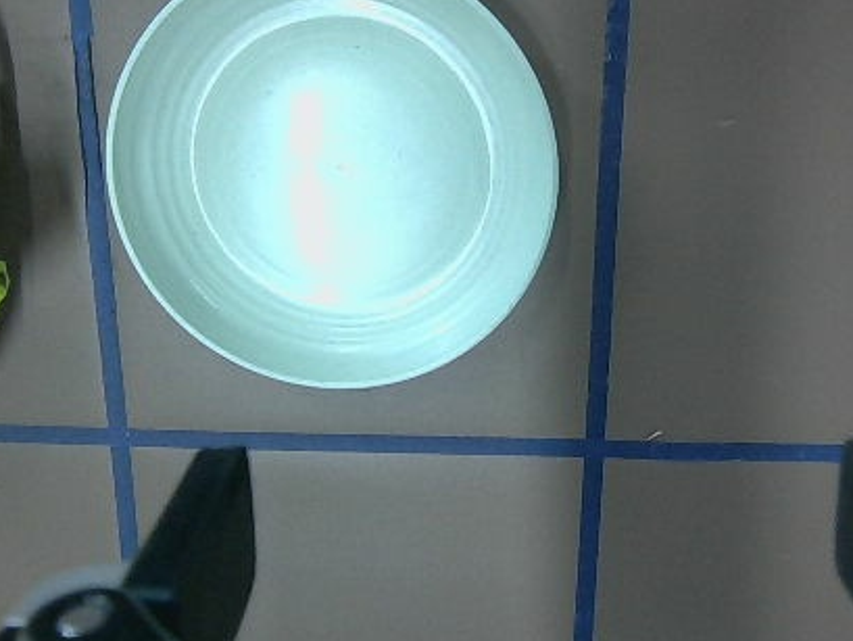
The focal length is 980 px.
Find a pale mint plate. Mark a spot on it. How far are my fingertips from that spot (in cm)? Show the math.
Where the fingertips would meet: pixel (543, 463), depth: about 15.9 cm
Pale mint plate: pixel (334, 157), depth: about 44.0 cm
Forward = object depth - fingertip depth = 44.0 - 15.9 = 28.1 cm
Right of the fingertips: about -7.4 cm
Down from the fingertips: about -7.0 cm
Total distance = sqrt(forward^2 + right^2 + down^2) = sqrt(28.1^2 + (-7.4)^2 + (-7.0)^2) = 29.9 cm
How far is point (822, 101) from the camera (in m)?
0.43
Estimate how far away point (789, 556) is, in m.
0.50
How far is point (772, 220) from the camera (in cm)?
44.7
